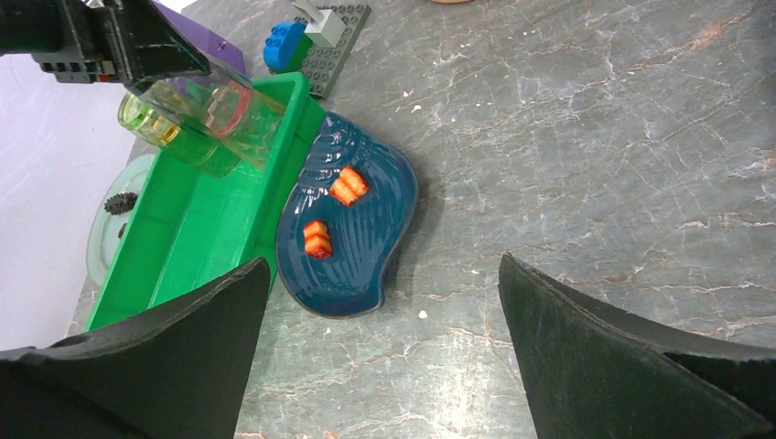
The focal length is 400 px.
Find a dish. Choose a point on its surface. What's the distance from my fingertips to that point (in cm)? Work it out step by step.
Where the fingertips would meet: pixel (382, 266), depth ≈ 14.9 cm
Dish: pixel (335, 283), depth ≈ 35.8 cm
Forward = object depth − fingertip depth = 35.8 − 14.9 = 20.9 cm
Right of the fingertips ≈ -4.4 cm
Down from the fingertips ≈ 4.1 cm
Total distance = √(forward² + right² + down²) = √(20.9² + (-4.4)² + 4.1²) = 21.7 cm
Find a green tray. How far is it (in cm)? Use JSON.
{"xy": [203, 221], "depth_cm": 52.7}
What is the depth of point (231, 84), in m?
0.390
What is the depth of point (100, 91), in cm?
74.7
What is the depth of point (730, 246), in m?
0.235
